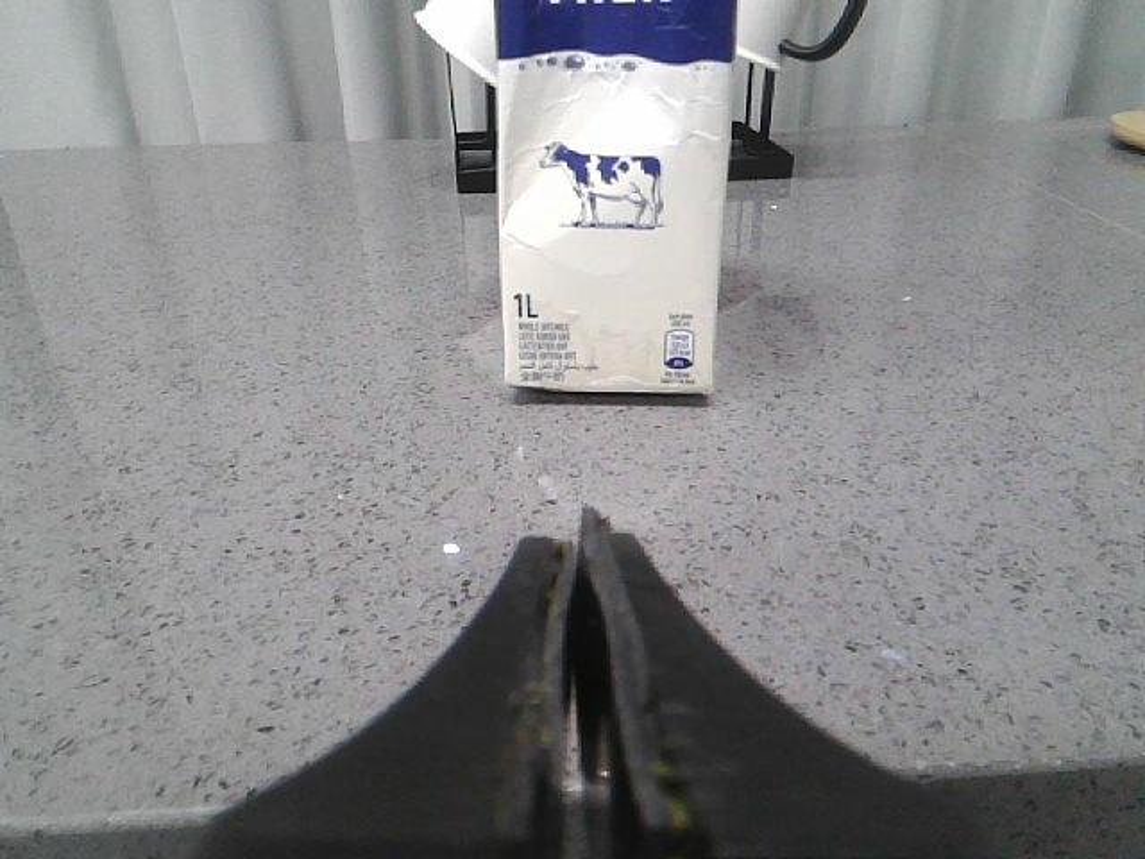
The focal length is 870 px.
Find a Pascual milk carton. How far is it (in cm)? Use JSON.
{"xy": [614, 120], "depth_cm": 26.8}
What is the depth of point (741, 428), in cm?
29.3
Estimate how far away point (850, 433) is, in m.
0.29
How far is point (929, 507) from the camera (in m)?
0.25
